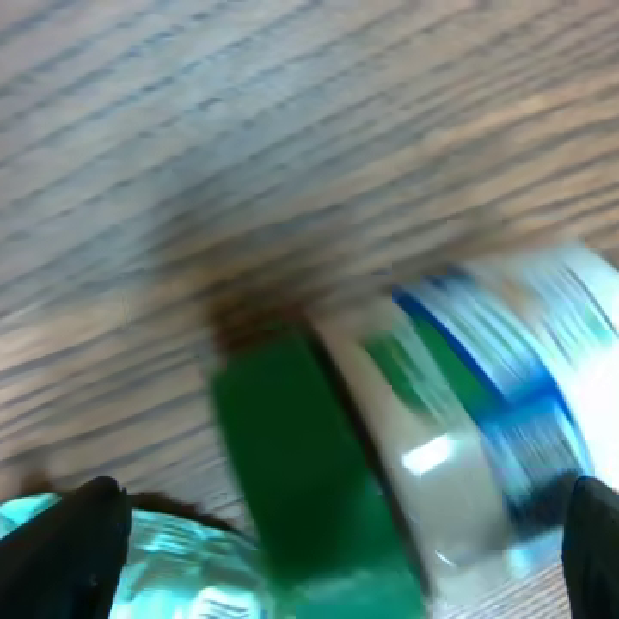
- the teal packet at (174, 559) less than 0.13 m from the end effector fingertips
= yes
- Please estimate how far the jar at (509, 413) lies ahead of the gripper tips along its pointing axis. In meters, please. Round it. Just the number.
= 0.01
- How far across, left or right, is the jar at (509, 413) from the jaws (meters)? Round it. Just the number. Count left as positive.
= -0.03
- How far is the green lid at (301, 482) from me, looking through this camera (meters)? Round it. Just the number.
= 0.10
